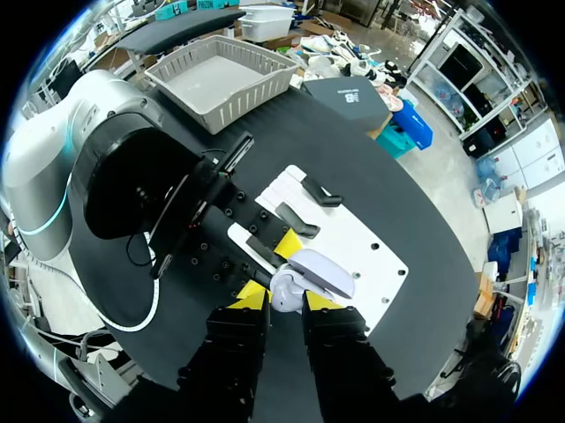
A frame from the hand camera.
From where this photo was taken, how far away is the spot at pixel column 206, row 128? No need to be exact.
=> Roughly 0.30m
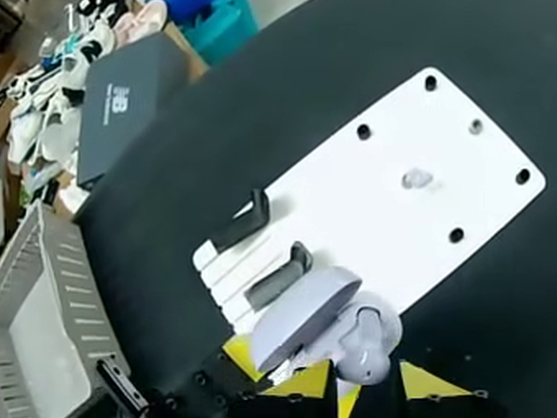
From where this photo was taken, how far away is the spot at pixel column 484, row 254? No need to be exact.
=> Roughly 0.24m
